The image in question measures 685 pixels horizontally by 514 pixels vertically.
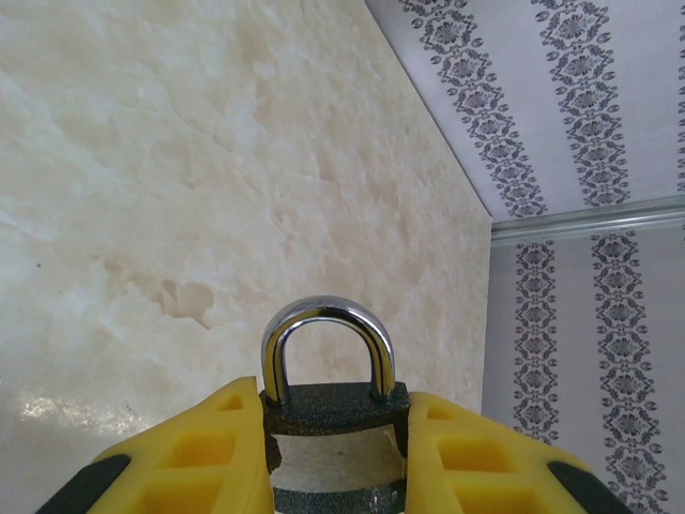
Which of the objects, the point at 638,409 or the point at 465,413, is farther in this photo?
the point at 638,409

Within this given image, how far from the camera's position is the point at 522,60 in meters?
0.545

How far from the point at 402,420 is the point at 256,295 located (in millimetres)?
248

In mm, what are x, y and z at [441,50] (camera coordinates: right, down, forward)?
(141, -278, 554)

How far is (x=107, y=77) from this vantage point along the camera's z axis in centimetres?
24.2

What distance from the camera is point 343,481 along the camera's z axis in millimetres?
87

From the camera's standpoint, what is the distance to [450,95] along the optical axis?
0.615m

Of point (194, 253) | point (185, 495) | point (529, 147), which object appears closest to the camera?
point (185, 495)

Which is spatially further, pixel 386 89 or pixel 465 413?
pixel 386 89

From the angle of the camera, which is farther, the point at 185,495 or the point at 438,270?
the point at 438,270

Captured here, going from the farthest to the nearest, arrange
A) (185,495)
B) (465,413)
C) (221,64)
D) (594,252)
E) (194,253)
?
(594,252)
(221,64)
(194,253)
(465,413)
(185,495)

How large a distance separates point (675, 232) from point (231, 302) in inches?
30.47

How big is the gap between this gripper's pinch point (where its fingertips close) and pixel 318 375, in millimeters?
283

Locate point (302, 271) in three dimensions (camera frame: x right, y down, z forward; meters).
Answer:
(-0.028, 0.009, 0.365)

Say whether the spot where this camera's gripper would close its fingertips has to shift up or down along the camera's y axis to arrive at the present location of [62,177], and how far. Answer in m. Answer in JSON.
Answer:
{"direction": "up", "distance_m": 0.078}

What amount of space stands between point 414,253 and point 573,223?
434 millimetres

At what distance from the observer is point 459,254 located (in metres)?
0.685

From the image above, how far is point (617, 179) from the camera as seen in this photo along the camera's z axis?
69.9 centimetres

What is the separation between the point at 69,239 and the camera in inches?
8.54

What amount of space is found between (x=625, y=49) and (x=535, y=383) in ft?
1.703

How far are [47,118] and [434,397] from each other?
9.24 inches

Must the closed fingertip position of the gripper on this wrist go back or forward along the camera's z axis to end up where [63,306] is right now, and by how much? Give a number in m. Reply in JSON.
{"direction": "forward", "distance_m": 0.118}

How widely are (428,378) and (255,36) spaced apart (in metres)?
0.437

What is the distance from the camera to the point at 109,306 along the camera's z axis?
23.0cm

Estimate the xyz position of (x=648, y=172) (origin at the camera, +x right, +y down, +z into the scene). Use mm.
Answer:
(506, -142, 673)

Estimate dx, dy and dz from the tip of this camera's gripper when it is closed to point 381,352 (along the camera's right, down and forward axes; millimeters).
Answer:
(9, -15, -6)

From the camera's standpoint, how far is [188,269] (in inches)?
10.78
